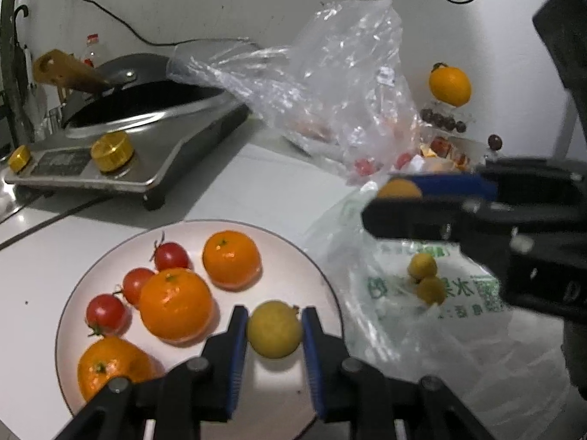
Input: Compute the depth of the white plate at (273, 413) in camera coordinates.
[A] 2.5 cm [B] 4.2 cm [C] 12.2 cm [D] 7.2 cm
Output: [C] 12.2 cm
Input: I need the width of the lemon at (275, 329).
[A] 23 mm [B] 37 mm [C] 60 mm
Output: [A] 23 mm
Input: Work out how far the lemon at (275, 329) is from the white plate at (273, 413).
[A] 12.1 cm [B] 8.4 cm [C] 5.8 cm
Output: [C] 5.8 cm
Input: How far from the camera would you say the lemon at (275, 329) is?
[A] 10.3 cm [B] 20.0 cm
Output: [A] 10.3 cm
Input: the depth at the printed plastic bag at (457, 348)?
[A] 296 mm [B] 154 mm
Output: [B] 154 mm
